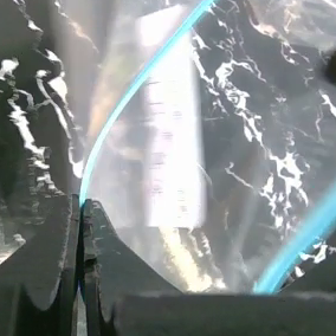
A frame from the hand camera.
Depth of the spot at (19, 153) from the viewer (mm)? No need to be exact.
Estimated at 372 mm.
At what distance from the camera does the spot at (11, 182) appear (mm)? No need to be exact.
It's 364 mm away.
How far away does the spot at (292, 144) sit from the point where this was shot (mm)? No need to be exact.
I'd estimate 496 mm.
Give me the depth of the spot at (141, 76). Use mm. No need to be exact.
That's 440 mm.
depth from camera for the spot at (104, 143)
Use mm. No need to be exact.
408 mm.
